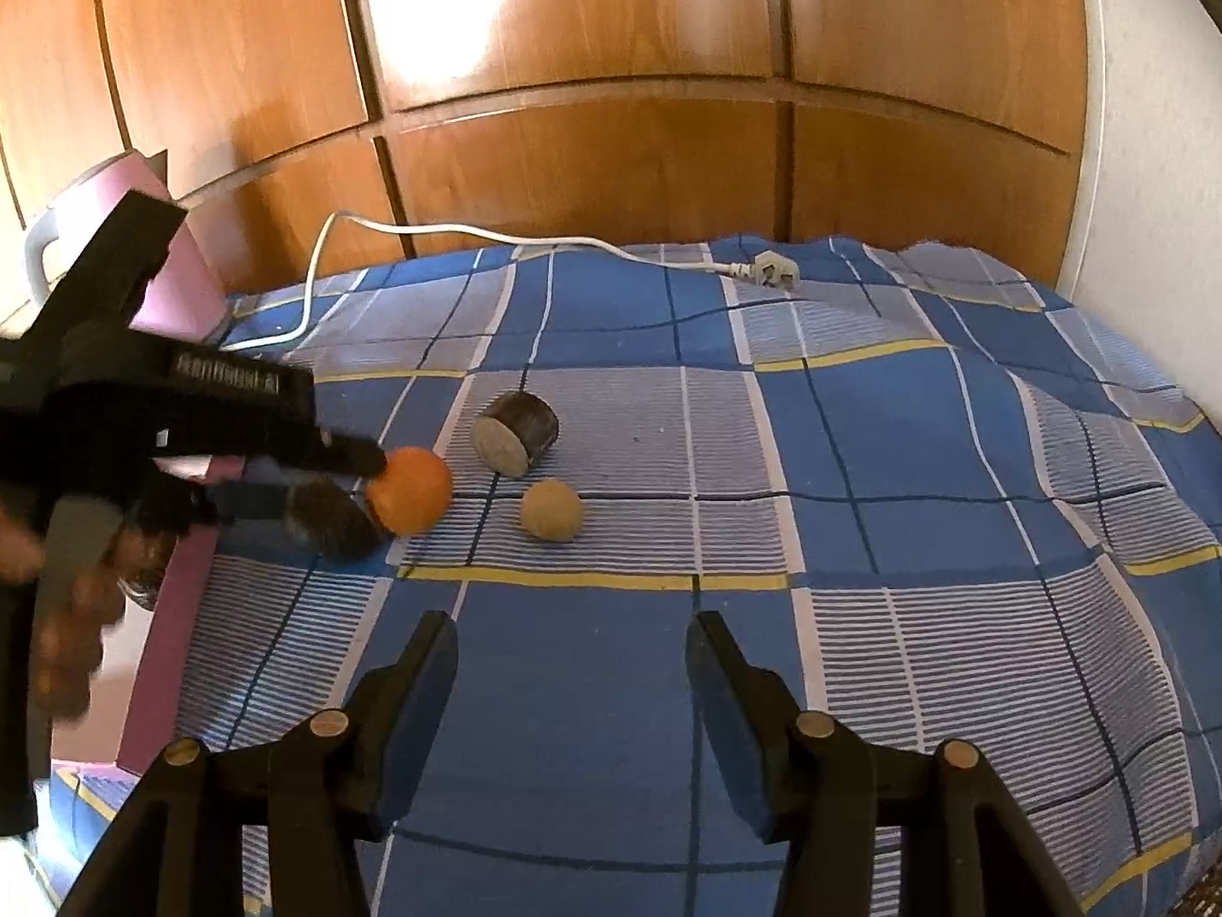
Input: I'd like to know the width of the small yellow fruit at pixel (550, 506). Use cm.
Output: 2.7cm
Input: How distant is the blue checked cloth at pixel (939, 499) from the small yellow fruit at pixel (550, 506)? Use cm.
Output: 18.7cm
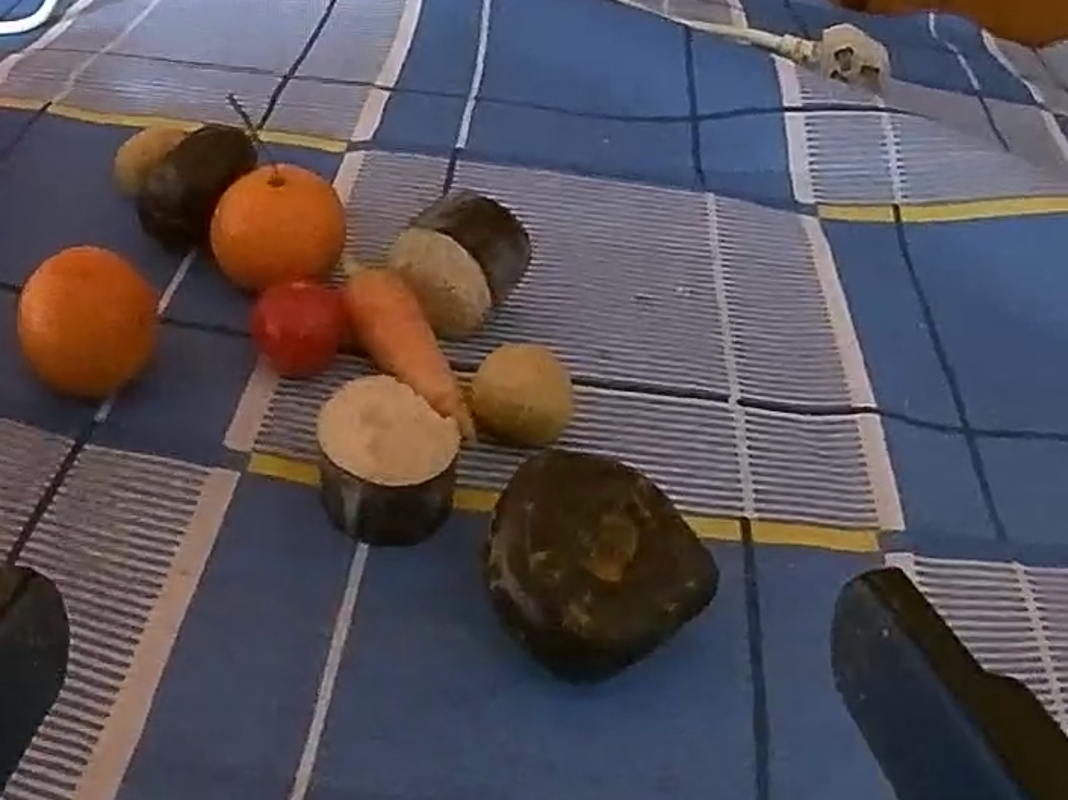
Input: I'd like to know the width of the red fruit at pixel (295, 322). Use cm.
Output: 2.6cm
